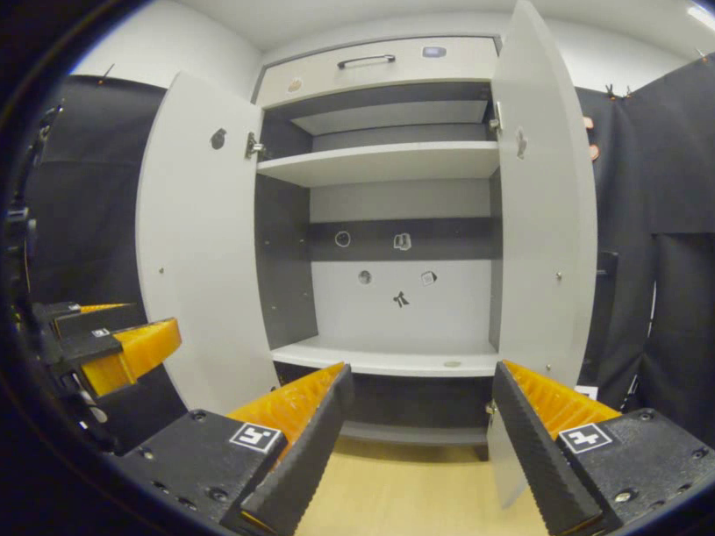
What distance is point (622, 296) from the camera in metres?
0.710

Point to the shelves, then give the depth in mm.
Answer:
[383,163], 507 mm

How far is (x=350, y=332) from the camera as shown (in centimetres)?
85.7

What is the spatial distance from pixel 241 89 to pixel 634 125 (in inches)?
54.65

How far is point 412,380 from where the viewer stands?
0.704m

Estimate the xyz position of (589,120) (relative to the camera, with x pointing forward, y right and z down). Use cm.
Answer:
(67.8, 87.4, -68.1)

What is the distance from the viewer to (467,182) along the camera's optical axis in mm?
657

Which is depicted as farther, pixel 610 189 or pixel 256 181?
pixel 610 189

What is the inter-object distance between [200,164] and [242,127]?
143 millimetres

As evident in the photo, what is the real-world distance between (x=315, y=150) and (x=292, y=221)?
257mm

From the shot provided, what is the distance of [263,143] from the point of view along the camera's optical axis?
539 millimetres

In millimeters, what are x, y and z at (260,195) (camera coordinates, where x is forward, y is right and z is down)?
(573, -220, -174)

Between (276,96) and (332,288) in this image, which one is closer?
(276,96)

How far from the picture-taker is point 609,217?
705mm

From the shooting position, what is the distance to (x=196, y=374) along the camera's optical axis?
0.396m

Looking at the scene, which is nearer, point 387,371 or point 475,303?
point 387,371

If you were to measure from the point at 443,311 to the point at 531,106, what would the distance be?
656 mm

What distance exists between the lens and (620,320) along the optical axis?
0.721 metres
